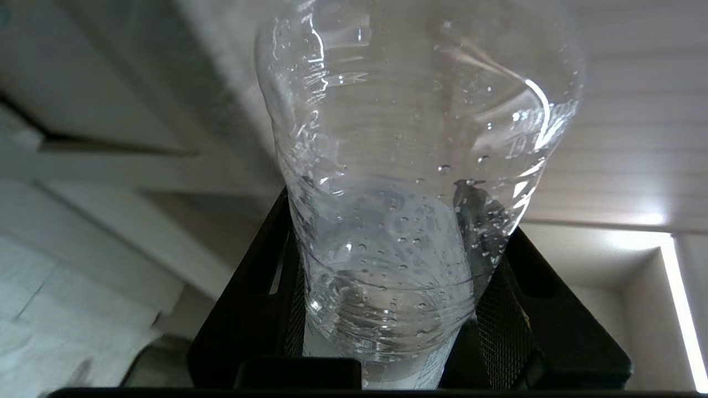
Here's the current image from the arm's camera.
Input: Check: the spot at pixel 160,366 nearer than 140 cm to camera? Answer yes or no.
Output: Yes
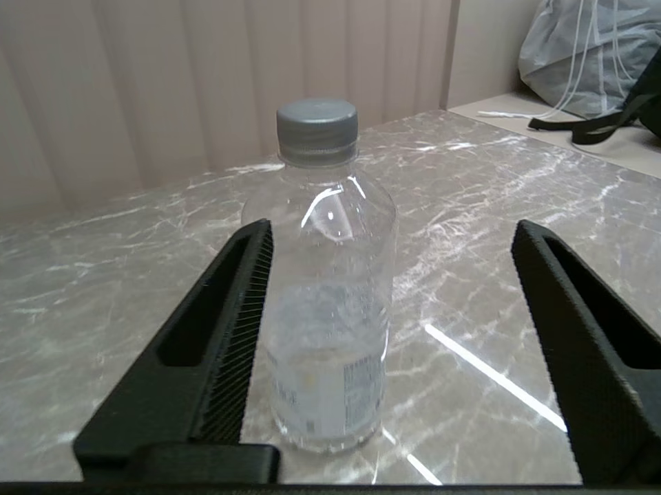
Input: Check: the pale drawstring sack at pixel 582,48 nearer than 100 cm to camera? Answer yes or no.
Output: Yes
